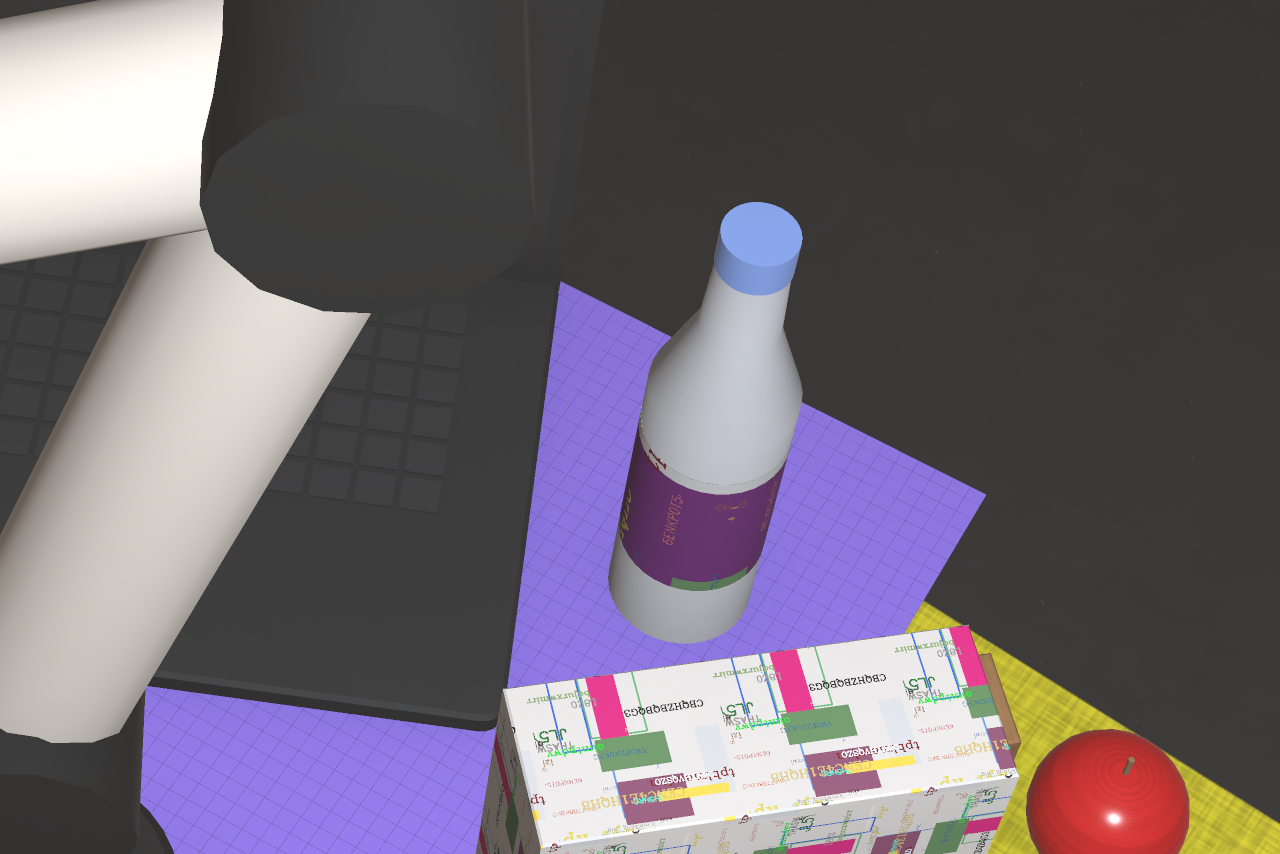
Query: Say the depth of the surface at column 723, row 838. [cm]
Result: 107 centimeters
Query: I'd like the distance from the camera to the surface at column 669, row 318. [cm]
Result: 226 centimeters
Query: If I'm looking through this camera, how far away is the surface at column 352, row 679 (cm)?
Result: 130 centimeters
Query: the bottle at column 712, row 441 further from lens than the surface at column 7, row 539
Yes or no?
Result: yes
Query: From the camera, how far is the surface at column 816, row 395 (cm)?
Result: 224 centimeters
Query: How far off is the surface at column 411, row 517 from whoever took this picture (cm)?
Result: 135 centimeters
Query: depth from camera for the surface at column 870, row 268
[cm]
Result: 231 centimeters
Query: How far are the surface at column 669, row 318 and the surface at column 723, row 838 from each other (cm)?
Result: 121 centimeters
